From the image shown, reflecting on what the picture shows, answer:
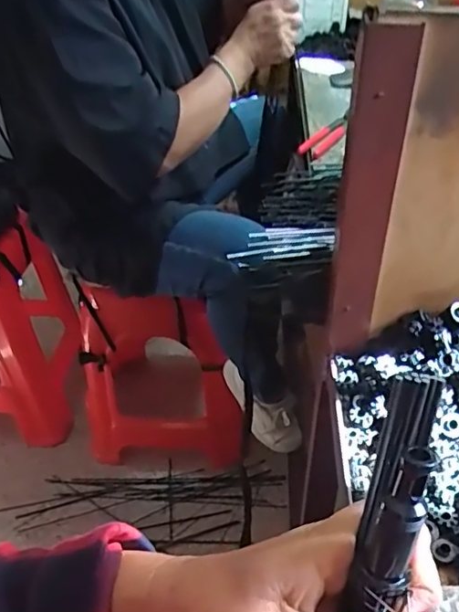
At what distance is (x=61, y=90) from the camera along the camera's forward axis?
892mm

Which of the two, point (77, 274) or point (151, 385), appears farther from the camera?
point (151, 385)

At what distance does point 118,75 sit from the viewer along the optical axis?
0.869 metres

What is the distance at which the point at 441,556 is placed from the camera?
37.7 cm

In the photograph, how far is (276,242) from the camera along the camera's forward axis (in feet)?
2.055

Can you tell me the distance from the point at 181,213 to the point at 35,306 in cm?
87.9

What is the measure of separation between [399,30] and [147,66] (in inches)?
23.29

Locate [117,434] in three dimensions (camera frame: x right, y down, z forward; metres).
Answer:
(-0.280, 0.329, 1.409)

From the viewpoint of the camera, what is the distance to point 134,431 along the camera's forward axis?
140.1cm

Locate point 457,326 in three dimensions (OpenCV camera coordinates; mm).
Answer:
(205, 20, 496)

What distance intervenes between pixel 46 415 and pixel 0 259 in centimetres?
40.3

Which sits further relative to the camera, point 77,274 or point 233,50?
point 77,274

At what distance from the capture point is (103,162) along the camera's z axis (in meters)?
0.986

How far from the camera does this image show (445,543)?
38.2cm

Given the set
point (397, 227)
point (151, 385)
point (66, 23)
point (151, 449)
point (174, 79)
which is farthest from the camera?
point (151, 385)

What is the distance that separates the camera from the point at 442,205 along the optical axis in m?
0.458

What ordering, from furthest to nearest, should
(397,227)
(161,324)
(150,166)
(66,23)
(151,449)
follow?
(151,449), (161,324), (150,166), (66,23), (397,227)

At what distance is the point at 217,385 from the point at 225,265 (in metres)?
0.501

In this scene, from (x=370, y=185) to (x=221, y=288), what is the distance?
1.685ft

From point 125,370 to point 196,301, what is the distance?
706mm

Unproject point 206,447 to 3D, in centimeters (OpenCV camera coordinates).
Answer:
(-5.7, 36.0, 139.3)

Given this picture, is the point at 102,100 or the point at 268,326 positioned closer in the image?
the point at 102,100

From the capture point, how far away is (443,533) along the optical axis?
1.287 feet
